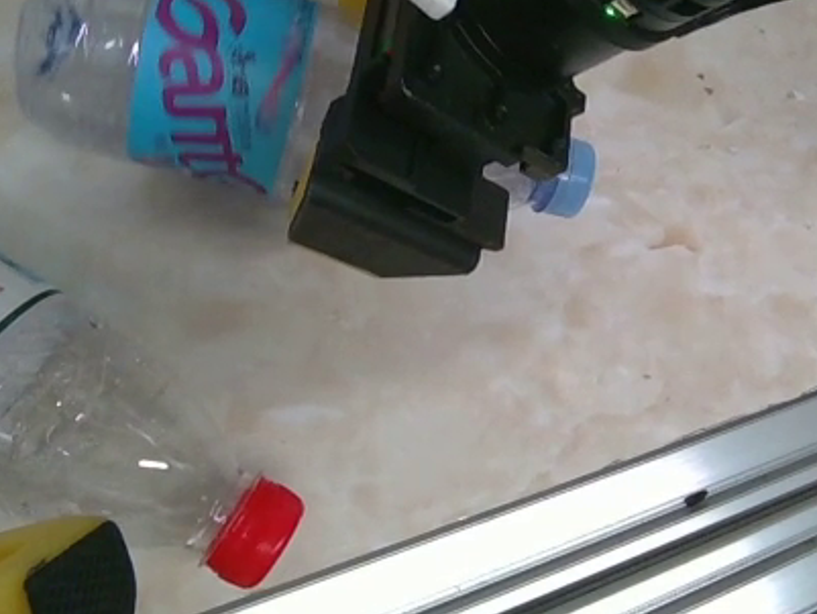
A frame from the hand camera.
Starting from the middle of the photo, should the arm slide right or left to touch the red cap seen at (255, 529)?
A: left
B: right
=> A
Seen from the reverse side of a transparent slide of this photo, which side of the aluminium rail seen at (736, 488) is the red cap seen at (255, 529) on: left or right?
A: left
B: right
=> B
